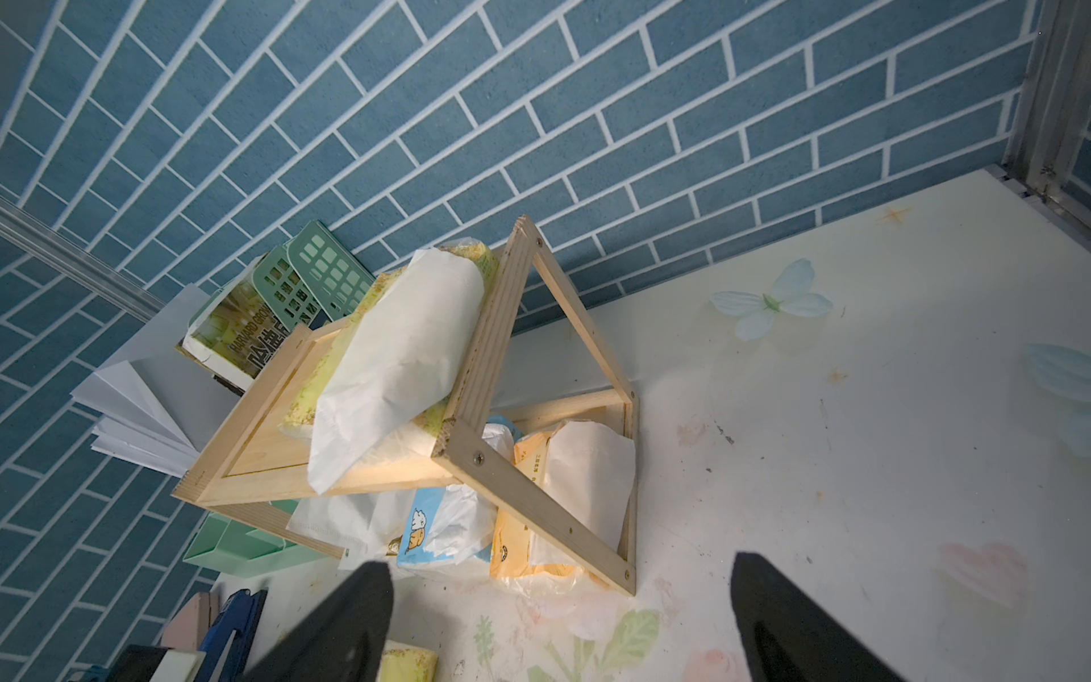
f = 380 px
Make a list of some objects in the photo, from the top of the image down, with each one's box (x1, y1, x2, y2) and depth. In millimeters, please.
- wooden shelf rack: [173, 215, 638, 594]; 323 mm
- green plastic basket: [252, 221, 374, 330]; 515 mm
- white tissue pack: [307, 248, 485, 494]; 179 mm
- stack of white paper: [72, 285, 238, 477]; 530 mm
- white tissue pack: [529, 421, 635, 565]; 327 mm
- white tissue pack: [397, 423, 514, 578]; 335 mm
- white tissue pack: [286, 490, 415, 563]; 396 mm
- green plastic basket: [183, 513, 324, 578]; 537 mm

